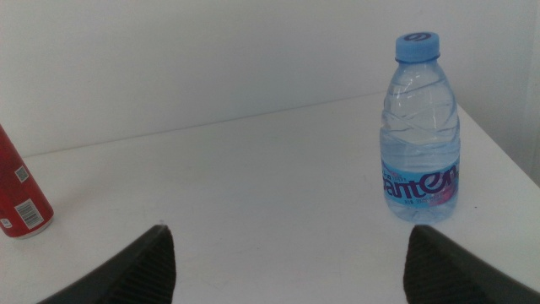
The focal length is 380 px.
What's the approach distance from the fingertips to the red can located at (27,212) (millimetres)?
295 mm
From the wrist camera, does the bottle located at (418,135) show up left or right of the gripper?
right
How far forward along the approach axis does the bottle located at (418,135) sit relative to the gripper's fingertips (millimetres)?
190 mm
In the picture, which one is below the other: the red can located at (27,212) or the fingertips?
the fingertips
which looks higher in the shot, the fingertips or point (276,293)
the fingertips
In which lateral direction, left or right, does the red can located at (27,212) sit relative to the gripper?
left
